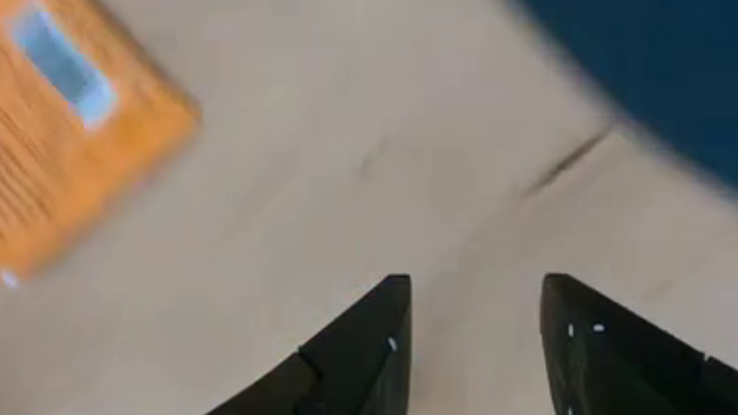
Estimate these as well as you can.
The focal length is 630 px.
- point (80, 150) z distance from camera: 0.168 meters.
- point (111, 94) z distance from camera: 0.165 meters.
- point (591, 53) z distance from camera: 0.153 meters.
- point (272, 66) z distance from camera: 0.161 meters.
